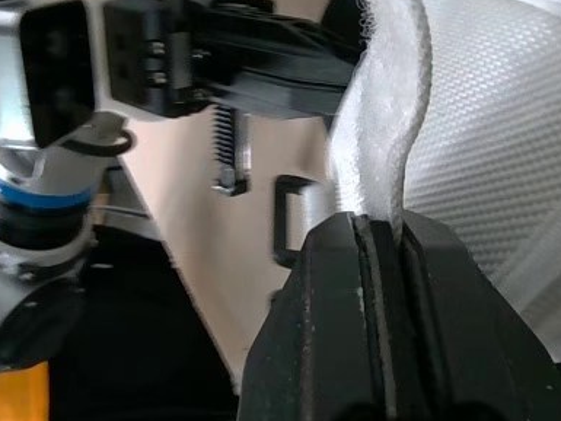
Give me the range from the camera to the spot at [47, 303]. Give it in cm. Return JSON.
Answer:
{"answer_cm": 33.8}
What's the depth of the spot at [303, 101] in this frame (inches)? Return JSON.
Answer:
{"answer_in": 7.1}
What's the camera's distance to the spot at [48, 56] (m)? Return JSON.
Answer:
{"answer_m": 0.170}
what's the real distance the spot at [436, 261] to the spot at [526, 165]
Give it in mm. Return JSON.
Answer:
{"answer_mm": 33}
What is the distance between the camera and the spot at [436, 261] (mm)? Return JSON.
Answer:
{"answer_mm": 70}
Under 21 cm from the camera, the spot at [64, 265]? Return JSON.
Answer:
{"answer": false}
